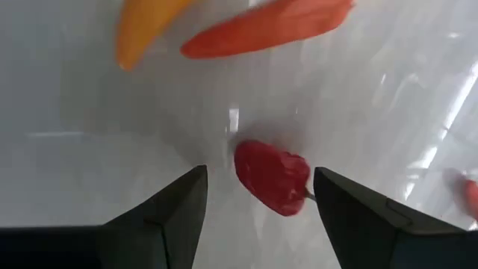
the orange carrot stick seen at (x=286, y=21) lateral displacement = 3 mm right.
